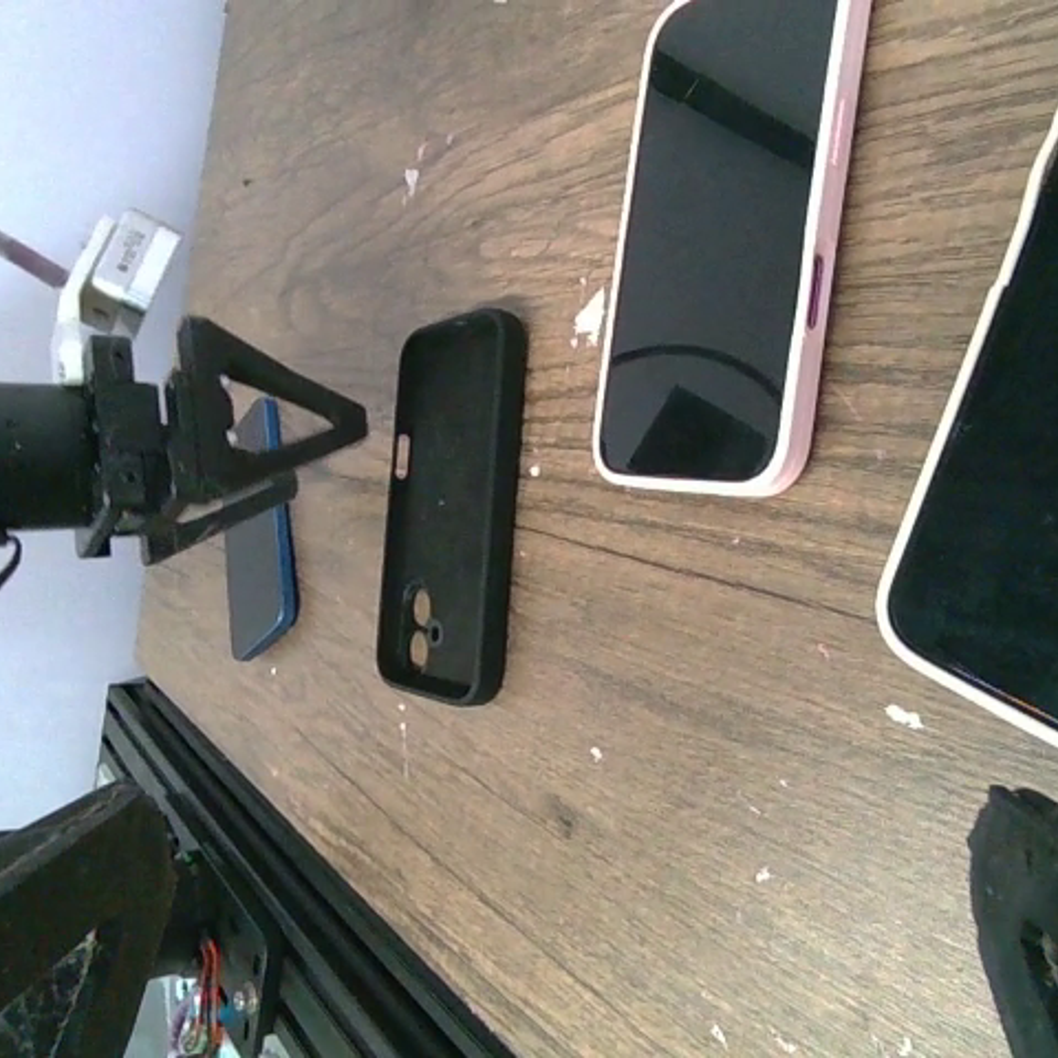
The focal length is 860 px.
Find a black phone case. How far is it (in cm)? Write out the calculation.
Position in the image: (450, 534)
Edge pixels: (438, 698), (465, 316)
Span in the image = sqrt((465 - 438)**2 + (698 - 316)**2) = 383 px
Physical span ~ 15.4 cm
Distance = focal length * physical span / span in the image = 860 * 15.4 / 383 = 34.6 cm
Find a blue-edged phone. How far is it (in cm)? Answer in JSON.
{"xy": [263, 605], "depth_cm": 47.3}
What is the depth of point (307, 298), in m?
0.491
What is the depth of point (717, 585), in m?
0.246
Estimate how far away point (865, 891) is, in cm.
20.4
